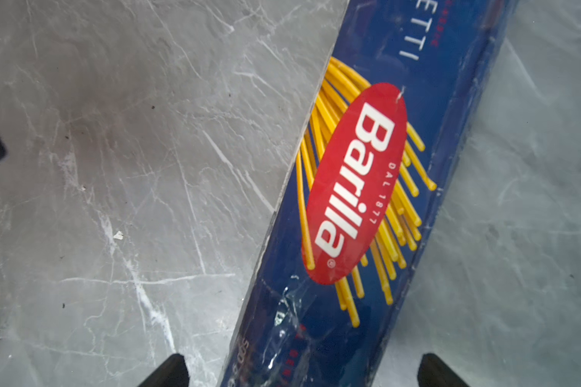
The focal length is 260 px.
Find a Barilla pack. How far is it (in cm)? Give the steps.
Position in the image: (365, 177)
Opposite edges: (282, 193), (424, 246)
Size in pixels = sqrt((424 - 282)^2 + (246 - 193)^2) = 152 px
True size ≈ 6.7 cm
Distance from the camera = focal length * true size / size in pixels = 260 * 6.7 / 152 = 11.5 cm
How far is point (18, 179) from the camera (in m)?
0.20
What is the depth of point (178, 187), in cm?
17.3
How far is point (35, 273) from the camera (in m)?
0.19
